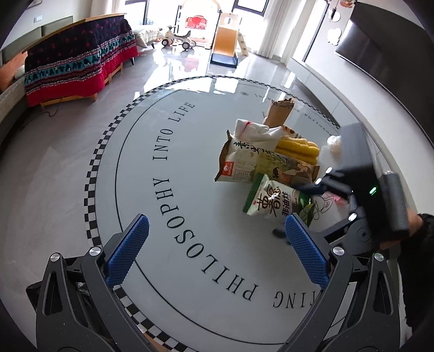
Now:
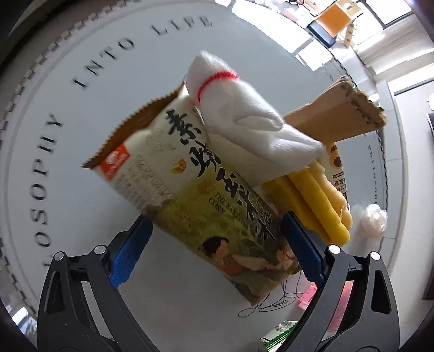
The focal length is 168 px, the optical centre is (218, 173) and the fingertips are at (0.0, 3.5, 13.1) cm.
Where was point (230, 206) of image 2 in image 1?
[271, 157]
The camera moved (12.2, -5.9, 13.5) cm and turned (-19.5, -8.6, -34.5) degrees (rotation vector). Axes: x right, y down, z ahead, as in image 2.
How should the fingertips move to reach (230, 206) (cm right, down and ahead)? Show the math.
Match in image 1: (271, 157)
Lens distortion: too large to triangulate
Depth by eye ~ 8.1 cm
Right of the camera = (x - centre x) * depth / focal length = (230 - 218) * 8.1 / 168 = 0.6 cm
Down from the camera = (y - centre y) * depth / focal length = (206 - 173) * 8.1 / 168 = 1.6 cm
From the fingertips = (right, down, depth) - fingertips = (0.6, 1.6, 8.1) - (0.0, 3.5, 13.1) = (0.6, -1.9, -5.0) cm
Would the fingertips close on that exact spot? no
